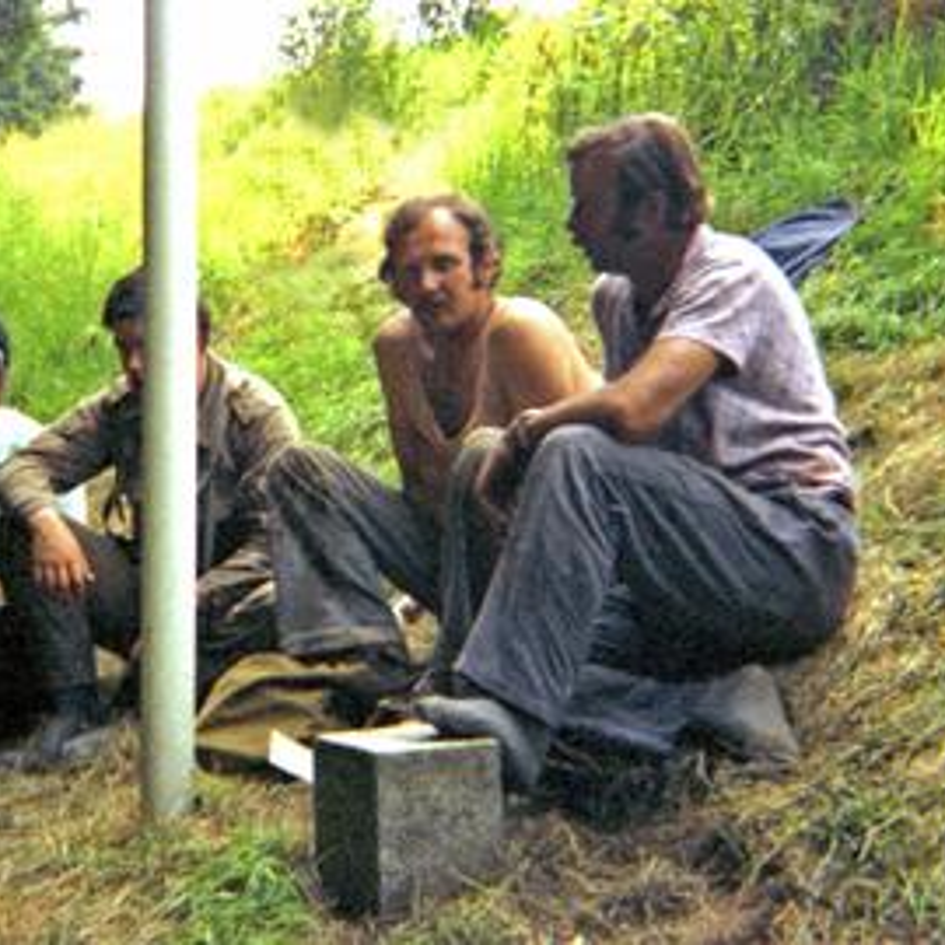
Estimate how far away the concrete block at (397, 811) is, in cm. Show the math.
Edge pixels: (313, 822), (505, 822)
Real size ≈ 28.0 cm
Size in the image = 505 - 313 = 192 px
Focal length ≈ 1870 px
Distance from the camera = focal length · real size / size in the image = 1870 · 28.0 / 192 = 272.7 cm
